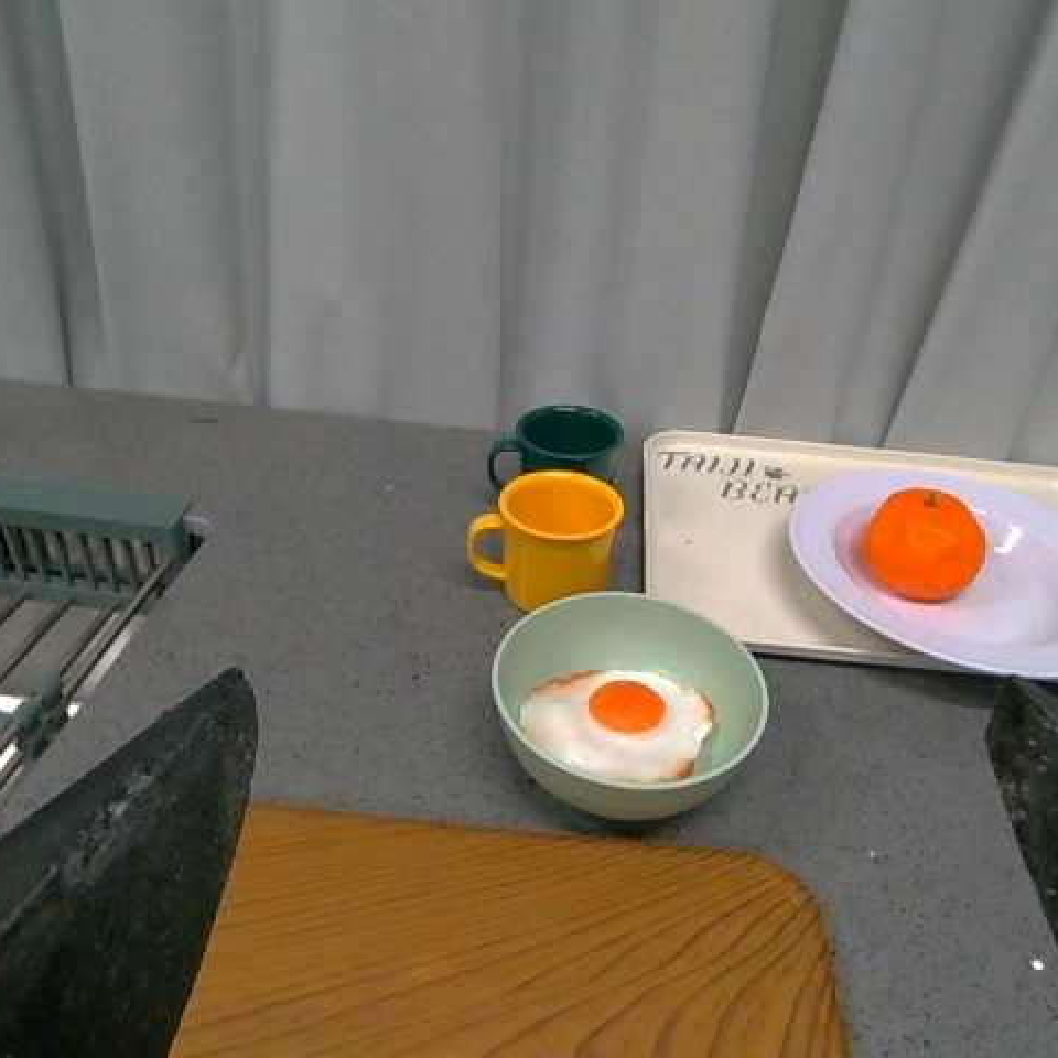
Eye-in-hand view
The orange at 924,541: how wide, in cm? about 7.3 centimeters
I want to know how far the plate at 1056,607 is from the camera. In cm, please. about 58.9 centimeters
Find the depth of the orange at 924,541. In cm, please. about 55.1 centimeters
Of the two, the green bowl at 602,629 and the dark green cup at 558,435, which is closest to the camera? the green bowl
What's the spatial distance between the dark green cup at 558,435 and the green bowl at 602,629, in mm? about 207 millimeters
